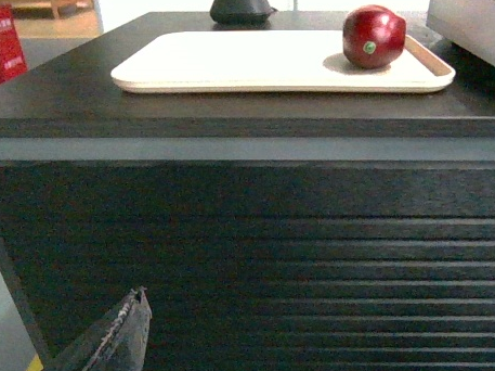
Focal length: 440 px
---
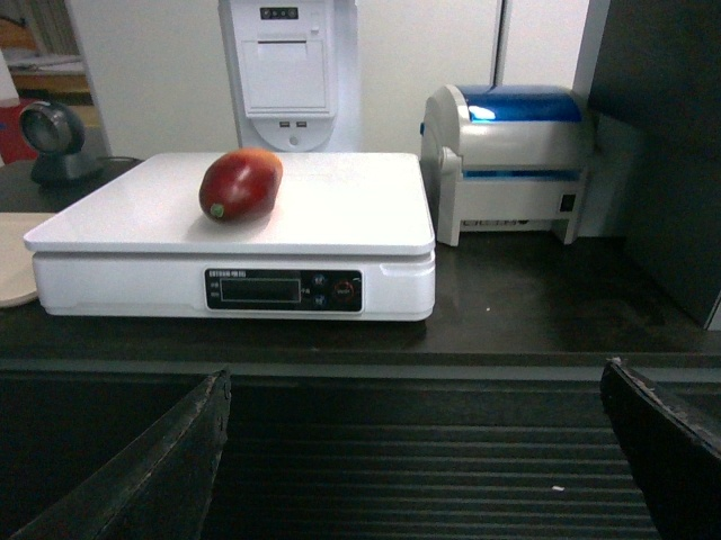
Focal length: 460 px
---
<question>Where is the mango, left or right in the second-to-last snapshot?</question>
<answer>right</answer>
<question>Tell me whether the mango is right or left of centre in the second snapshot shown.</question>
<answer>left</answer>
